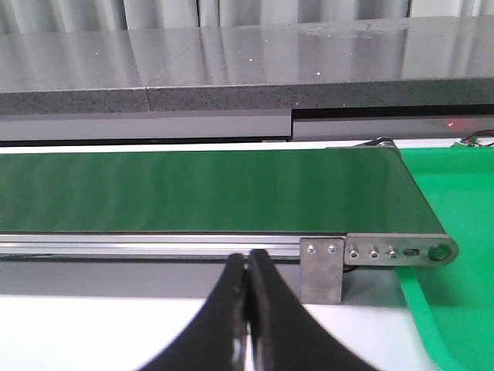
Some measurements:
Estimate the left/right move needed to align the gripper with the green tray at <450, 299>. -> 164 mm to the right.
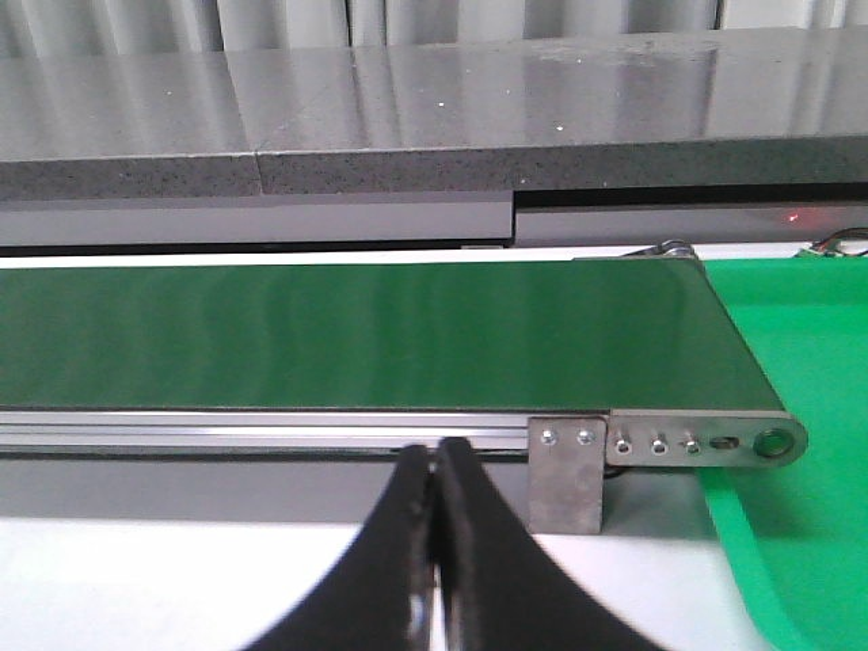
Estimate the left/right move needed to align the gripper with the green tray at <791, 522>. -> 164 mm to the right.
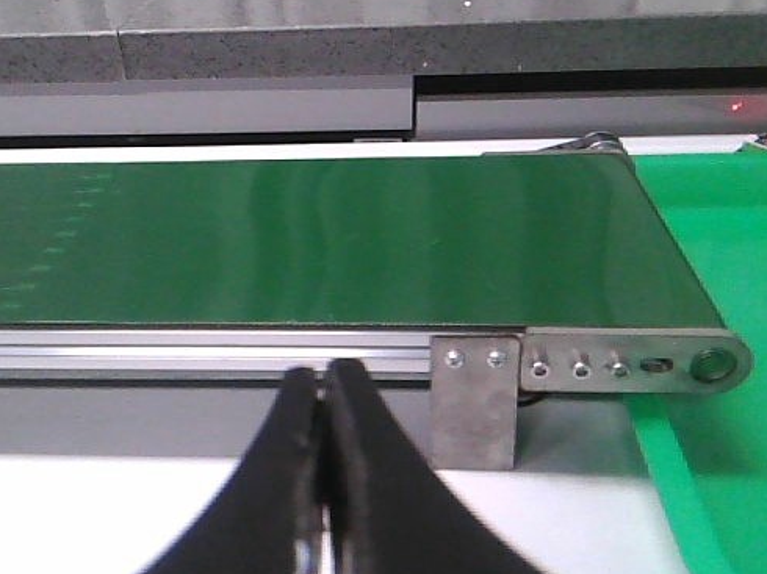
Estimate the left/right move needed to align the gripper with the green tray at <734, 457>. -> 165 mm to the right.
